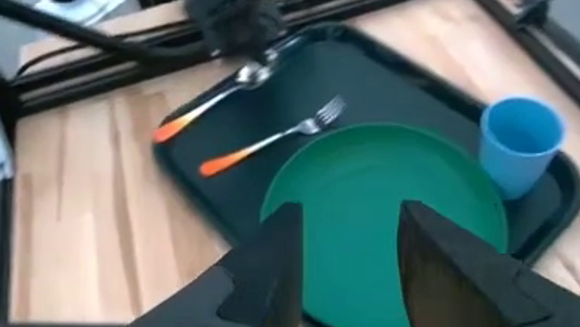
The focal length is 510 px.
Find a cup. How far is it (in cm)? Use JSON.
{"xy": [521, 121], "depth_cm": 56.0}
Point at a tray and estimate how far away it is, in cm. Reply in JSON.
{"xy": [336, 63], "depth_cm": 76.0}
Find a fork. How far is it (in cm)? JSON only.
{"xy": [316, 124], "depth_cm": 68.1}
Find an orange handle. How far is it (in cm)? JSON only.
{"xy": [219, 165], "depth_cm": 65.2}
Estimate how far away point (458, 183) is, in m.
0.577
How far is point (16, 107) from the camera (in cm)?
73.7
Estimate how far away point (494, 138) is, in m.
0.573
